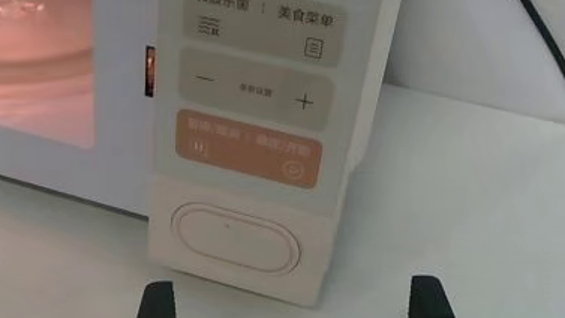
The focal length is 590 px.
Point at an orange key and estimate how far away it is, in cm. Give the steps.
Location: (248, 150)
Edges: (176, 131), (320, 166)
Span in pixels = sqrt((320 - 176)^2 + (166 - 131)^2) = 148 px
Physical span ≈ 6.0 cm
Depth = focal length * physical span / span in pixels = 590 * 6.0 / 148 = 23.9 cm
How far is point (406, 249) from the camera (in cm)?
33.0
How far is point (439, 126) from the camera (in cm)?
46.9
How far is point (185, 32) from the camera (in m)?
0.219
